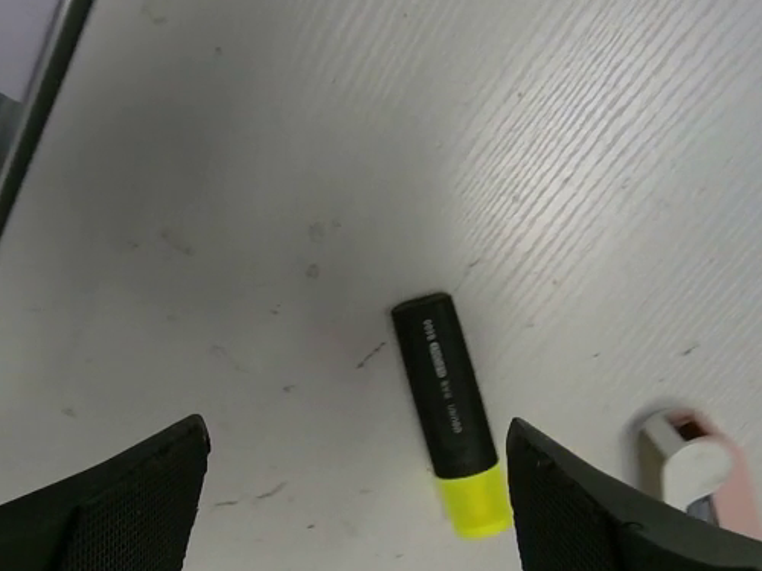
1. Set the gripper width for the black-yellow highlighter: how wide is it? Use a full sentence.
For the black-yellow highlighter, the width is 2.5 cm.
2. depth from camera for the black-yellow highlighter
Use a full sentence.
The distance between the lens and the black-yellow highlighter is 24.1 cm.
